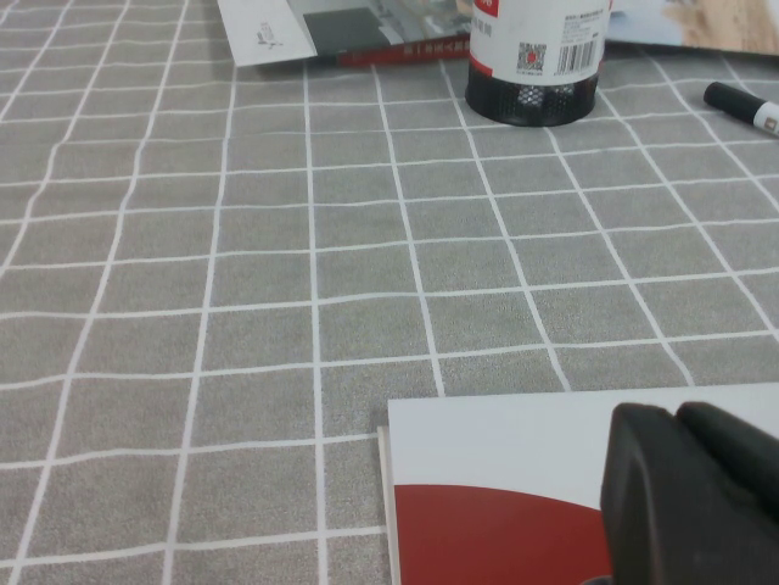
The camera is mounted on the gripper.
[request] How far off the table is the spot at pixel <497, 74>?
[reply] Relative to the table, the height of the spot at pixel <497, 74> is 28 millimeters.
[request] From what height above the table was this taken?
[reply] The camera is 219 millimeters above the table.
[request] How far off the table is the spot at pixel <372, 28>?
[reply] Relative to the table, the height of the spot at pixel <372, 28> is 21 millimeters.
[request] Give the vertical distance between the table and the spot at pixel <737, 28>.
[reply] Measured up from the table, the spot at pixel <737, 28> is at 17 millimeters.
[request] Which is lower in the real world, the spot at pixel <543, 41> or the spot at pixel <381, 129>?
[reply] Of the spot at pixel <543, 41> and the spot at pixel <381, 129>, the spot at pixel <381, 129> is lower.
